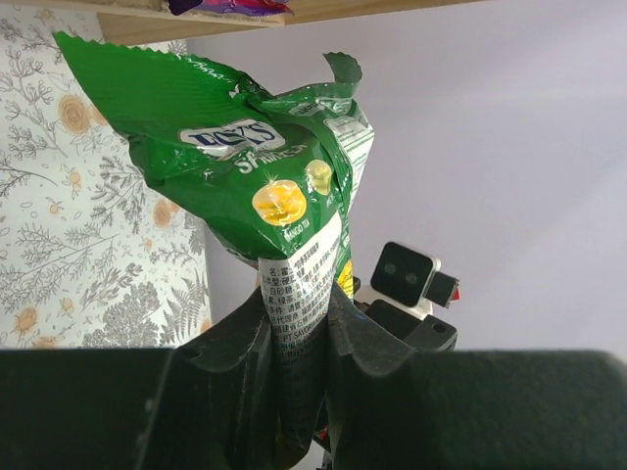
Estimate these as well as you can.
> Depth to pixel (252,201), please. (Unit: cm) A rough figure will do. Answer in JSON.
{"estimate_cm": 9}
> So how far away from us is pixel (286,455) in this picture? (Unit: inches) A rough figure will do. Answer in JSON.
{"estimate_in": 4}
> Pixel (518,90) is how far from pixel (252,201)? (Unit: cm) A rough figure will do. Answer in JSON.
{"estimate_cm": 61}
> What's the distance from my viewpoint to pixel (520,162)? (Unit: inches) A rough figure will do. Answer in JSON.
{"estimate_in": 23}
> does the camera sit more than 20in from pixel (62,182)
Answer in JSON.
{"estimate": false}
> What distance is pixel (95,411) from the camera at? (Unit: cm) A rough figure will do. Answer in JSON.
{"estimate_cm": 3}
